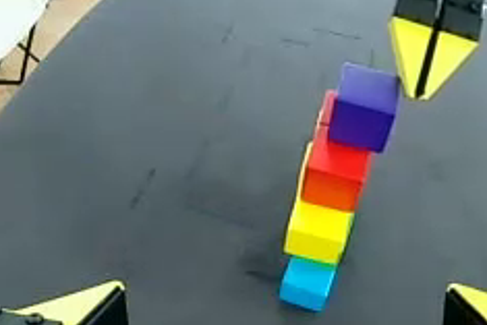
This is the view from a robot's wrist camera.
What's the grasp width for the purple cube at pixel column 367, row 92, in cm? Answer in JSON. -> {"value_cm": 2.9}
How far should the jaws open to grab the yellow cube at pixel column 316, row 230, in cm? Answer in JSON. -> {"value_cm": 3.2}
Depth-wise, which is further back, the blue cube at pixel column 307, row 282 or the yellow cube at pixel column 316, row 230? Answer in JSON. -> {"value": "blue cube"}
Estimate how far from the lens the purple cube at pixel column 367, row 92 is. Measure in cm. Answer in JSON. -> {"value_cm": 21.1}
